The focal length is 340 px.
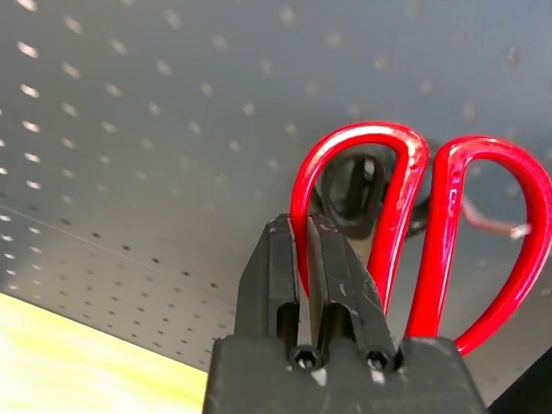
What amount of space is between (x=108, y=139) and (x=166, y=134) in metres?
0.038

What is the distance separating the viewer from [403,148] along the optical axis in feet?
0.372

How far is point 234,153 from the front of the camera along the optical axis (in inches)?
7.69

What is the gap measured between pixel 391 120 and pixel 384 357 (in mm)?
134

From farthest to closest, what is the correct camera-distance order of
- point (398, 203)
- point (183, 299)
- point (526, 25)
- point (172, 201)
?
1. point (183, 299)
2. point (172, 201)
3. point (526, 25)
4. point (398, 203)

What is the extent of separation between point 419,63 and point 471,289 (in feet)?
0.511

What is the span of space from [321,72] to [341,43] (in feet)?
0.051

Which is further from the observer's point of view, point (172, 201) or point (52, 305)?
point (52, 305)

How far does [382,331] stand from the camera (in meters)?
0.070

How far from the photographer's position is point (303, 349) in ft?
0.201

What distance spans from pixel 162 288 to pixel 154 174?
0.110m

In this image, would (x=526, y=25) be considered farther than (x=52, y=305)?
No

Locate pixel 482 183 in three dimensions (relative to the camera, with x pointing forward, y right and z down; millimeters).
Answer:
(181, 112, -12)

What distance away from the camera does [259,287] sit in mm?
84

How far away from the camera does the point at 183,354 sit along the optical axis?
0.332 meters

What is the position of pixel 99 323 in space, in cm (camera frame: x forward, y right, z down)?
(32.6, -17.0, 11.4)

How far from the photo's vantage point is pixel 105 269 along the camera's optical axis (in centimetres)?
27.6

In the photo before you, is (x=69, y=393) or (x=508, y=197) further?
(x=69, y=393)

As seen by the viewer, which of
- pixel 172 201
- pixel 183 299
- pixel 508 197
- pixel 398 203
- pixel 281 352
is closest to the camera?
pixel 281 352

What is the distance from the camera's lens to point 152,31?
0.163 metres

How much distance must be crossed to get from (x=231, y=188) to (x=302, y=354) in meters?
0.156

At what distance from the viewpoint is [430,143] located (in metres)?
0.173

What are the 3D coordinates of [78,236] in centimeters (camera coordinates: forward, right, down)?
(25.8, -15.0, 2.4)
